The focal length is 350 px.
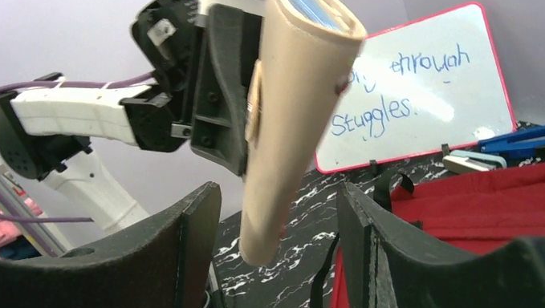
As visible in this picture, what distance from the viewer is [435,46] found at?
716mm

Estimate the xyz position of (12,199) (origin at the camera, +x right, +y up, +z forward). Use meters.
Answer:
(-0.526, -0.092, 0.737)

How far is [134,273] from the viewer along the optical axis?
70mm

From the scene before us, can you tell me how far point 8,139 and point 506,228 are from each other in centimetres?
62.9

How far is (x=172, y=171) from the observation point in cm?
85.6

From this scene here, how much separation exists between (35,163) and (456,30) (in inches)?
30.57

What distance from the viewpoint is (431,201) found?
524mm

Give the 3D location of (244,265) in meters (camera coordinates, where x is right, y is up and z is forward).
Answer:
(-0.053, -0.216, 0.681)

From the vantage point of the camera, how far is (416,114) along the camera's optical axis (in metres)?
0.720

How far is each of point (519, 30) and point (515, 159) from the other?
26.0cm

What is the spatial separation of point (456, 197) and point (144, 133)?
17.47 inches

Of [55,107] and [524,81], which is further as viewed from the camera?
[524,81]

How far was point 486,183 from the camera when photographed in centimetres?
51.4

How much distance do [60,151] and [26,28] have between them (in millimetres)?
375

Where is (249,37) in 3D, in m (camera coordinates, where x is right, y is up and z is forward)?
(-0.015, 0.077, 0.231)

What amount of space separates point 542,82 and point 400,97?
274 mm

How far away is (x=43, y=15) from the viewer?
0.695 m

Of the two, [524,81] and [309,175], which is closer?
[524,81]

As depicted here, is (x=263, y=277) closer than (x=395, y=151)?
Yes

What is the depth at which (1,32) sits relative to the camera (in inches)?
27.02

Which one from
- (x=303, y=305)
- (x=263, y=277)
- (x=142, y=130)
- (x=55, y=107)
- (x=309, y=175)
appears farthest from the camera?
(x=309, y=175)

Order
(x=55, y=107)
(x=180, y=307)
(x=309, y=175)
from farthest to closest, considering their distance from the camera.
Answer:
(x=309, y=175) > (x=55, y=107) > (x=180, y=307)

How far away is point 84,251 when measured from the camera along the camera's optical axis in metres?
0.078
